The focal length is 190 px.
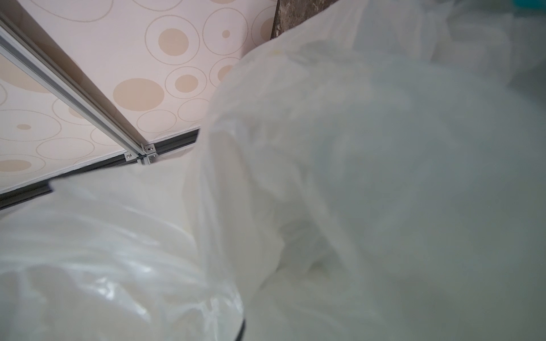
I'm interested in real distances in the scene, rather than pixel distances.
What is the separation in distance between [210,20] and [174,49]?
0.313ft

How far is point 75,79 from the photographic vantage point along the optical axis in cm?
36.1

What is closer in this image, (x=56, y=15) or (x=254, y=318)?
(x=254, y=318)

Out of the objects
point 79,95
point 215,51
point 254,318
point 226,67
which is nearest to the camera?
point 254,318

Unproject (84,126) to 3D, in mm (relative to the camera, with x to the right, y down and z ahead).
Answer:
(-457, -96, 462)

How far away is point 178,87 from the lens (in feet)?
1.608

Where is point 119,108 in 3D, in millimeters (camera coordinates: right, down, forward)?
(-371, -138, 460)

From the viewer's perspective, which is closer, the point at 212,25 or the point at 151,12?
the point at 151,12

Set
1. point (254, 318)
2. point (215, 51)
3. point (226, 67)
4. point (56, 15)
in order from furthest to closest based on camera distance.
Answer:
1. point (226, 67)
2. point (215, 51)
3. point (56, 15)
4. point (254, 318)

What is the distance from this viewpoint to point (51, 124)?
1.375ft

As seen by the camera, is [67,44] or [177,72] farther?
[177,72]

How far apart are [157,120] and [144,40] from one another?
9.31 inches

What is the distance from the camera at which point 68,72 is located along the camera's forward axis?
0.346m

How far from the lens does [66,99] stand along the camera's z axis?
1.138ft

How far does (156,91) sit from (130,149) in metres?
0.201

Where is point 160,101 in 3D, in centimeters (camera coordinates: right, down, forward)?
(-29.5, -16.8, 50.2)

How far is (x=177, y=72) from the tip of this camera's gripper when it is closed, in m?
0.498

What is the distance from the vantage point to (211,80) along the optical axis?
521 millimetres

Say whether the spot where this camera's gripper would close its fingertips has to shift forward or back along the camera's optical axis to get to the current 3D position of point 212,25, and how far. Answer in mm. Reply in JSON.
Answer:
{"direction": "forward", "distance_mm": 299}

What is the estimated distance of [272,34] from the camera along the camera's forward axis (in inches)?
17.91

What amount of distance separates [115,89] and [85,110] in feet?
0.224

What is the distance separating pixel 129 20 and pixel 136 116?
24.4 cm

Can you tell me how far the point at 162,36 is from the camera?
37.0 cm

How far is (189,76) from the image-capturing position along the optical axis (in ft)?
1.563

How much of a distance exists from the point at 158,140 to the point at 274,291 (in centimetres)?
66.8

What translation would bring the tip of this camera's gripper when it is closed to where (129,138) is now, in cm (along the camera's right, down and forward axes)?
(-39.5, -12.9, 43.0)
